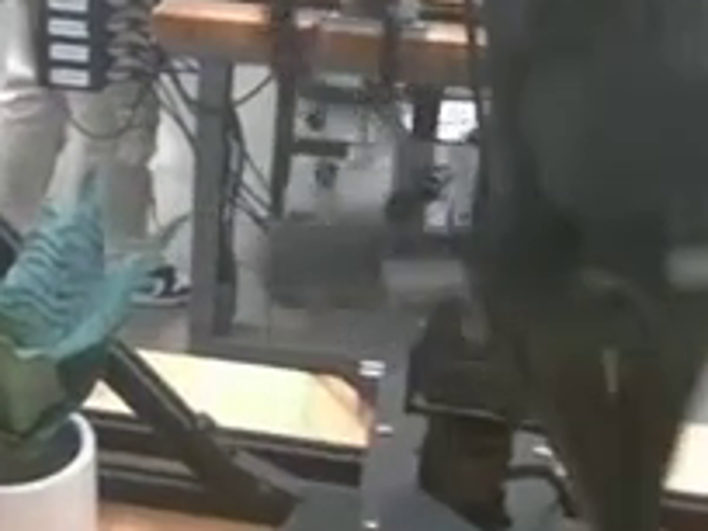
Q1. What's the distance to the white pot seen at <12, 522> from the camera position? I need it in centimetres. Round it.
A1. 60 centimetres

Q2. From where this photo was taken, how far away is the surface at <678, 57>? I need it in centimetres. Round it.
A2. 26 centimetres

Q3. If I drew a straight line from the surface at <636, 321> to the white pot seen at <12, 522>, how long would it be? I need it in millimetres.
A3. 429 millimetres

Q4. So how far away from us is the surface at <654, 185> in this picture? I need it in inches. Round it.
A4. 11 inches

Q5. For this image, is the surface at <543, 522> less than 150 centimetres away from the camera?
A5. yes

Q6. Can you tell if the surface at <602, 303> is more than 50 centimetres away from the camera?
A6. no

